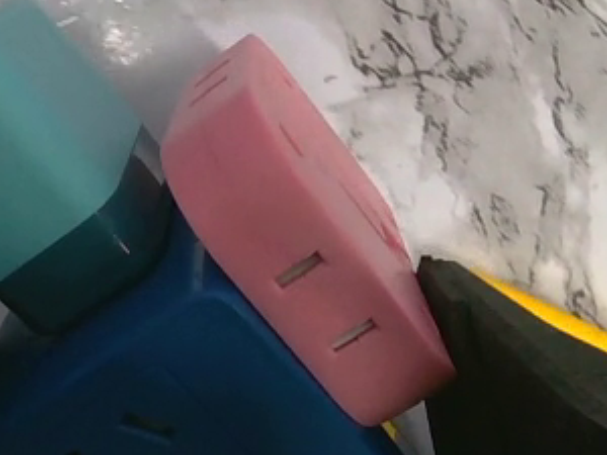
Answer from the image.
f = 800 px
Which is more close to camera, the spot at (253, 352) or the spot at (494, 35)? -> The spot at (253, 352).
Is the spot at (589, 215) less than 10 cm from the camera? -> No.
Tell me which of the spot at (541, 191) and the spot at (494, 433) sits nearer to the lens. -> The spot at (494, 433).
